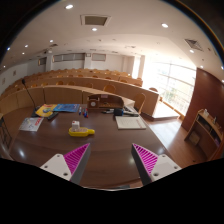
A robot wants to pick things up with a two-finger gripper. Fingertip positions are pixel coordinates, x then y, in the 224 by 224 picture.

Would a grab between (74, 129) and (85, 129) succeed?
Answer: No

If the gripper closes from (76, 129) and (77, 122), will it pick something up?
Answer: Yes

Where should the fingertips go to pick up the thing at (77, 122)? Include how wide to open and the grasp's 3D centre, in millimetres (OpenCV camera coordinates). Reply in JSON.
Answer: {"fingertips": [[71, 125], [81, 126]], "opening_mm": 72, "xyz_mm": [-238, 94, 539]}

